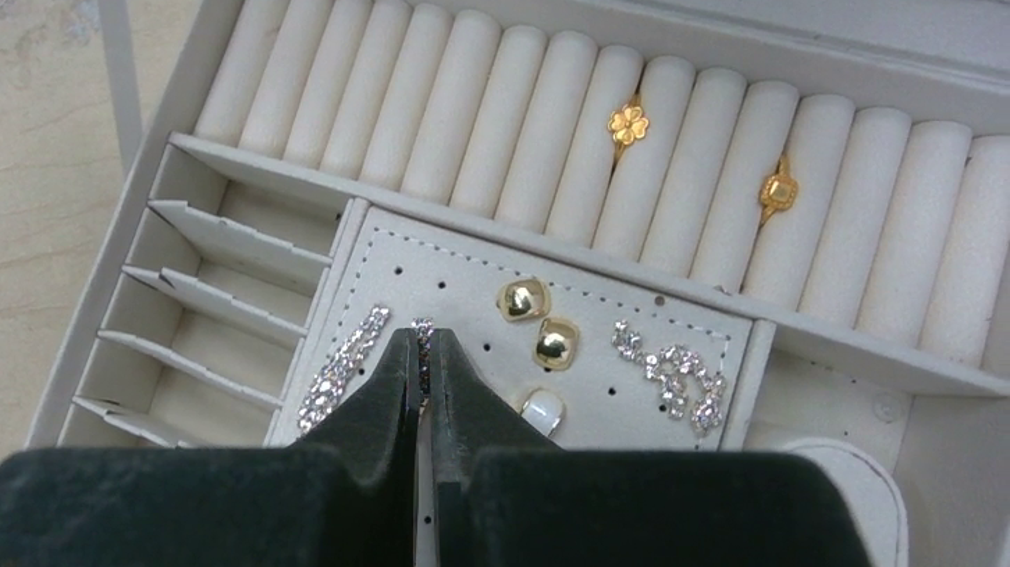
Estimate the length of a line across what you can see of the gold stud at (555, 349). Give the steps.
True size ≈ 1.2 cm
Opposite edges: (551, 368), (563, 319)
Size in the image = √((563 − 551)² + (368 − 319)²) = 50 px
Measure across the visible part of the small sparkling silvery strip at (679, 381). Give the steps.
True size ≈ 3.3 cm
Opposite edges: (615, 325), (722, 419)
Size in the image = √((722 − 615)² + (419 − 325)²) = 142 px
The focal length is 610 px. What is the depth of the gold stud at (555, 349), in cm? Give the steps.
Depth = focal length × true size / size in the image = 610 × 1.2 / 50 = 14.6 cm
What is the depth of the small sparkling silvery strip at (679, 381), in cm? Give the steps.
Depth = focal length × true size / size in the image = 610 × 3.3 / 142 = 14.2 cm
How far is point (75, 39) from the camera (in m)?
0.29
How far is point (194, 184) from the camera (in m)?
0.19
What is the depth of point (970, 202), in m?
0.14
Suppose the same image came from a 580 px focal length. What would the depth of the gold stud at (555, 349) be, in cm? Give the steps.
Depth = focal length × true size / size in the image = 580 × 1.2 / 50 = 13.9 cm
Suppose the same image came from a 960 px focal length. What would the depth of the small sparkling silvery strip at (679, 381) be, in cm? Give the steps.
Depth = focal length × true size / size in the image = 960 × 3.3 / 142 = 22.3 cm
